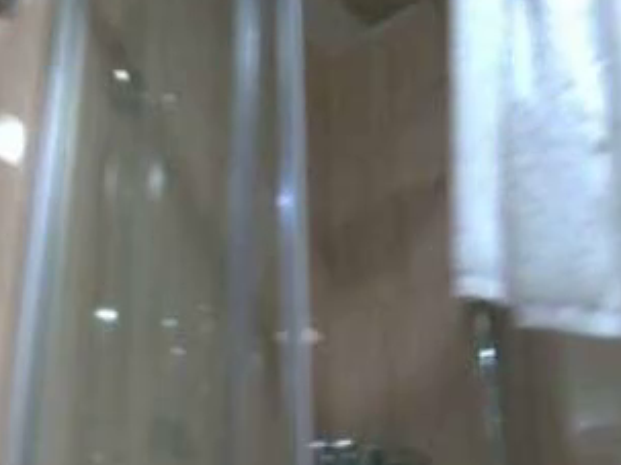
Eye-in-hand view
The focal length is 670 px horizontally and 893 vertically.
Euclidean distance the spot at 68,296 to the spot at 275,175 (centimetres):
36
deeper object, the spot at 68,296 vs the spot at 433,447:
spot at 433,447
spatial distance the spot at 244,265 to the spot at 433,447 (centimetres):
89
the spot at 275,175 z distance from camera (centimetres):
75
the spot at 74,89 depth value (centimetres):
104
lens-to-spot at 398,132 distance (centimetres):
177
